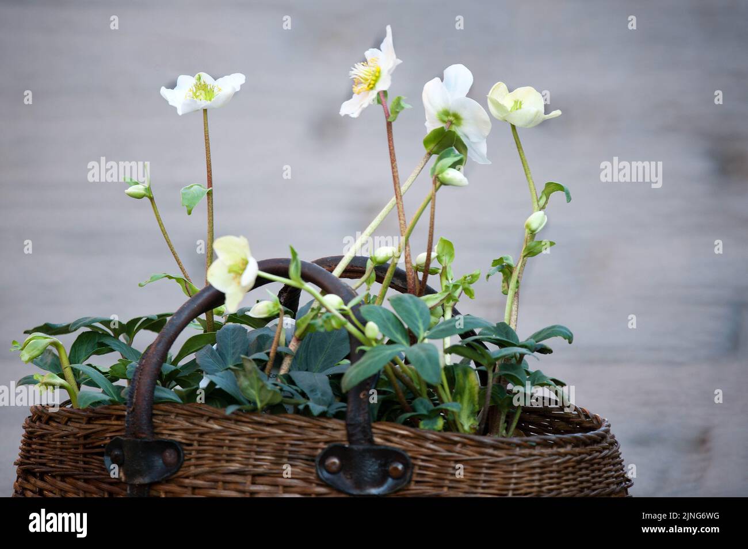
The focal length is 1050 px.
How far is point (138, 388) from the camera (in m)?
0.628
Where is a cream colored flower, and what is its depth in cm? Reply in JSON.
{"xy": [202, 92], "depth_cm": 76.4}
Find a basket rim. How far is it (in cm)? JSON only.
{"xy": [390, 425], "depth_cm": 61.8}
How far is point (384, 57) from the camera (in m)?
0.657
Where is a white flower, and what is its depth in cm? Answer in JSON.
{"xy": [457, 110], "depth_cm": 68.8}
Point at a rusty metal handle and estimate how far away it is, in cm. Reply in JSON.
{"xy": [211, 302], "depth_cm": 64.6}
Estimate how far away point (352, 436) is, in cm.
60.9
